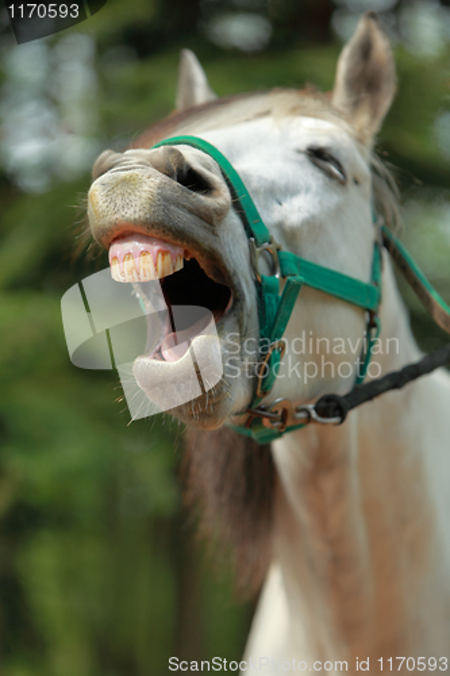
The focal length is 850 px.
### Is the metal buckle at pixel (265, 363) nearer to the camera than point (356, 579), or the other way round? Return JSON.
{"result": "metal buckle at pixel (265, 363)"}

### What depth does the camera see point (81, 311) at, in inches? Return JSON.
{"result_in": 32.9}

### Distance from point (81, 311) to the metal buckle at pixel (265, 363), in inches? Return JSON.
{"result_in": 7.5}

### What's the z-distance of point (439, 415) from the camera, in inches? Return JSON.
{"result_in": 43.7}

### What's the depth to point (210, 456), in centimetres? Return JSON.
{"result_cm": 108.8}

